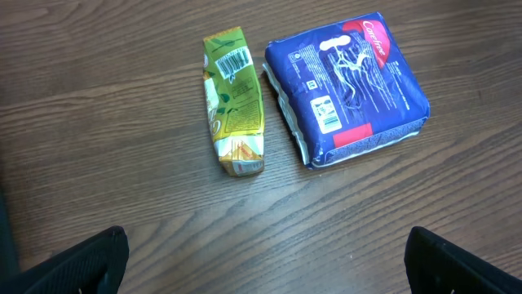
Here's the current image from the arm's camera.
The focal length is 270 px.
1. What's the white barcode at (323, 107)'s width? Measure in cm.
1.9 cm
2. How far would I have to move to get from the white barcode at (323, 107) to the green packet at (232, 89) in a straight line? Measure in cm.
8.3 cm
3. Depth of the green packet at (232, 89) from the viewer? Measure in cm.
24.0 cm
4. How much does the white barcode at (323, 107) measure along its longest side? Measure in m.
0.032 m
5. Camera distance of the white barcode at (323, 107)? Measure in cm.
23.6 cm
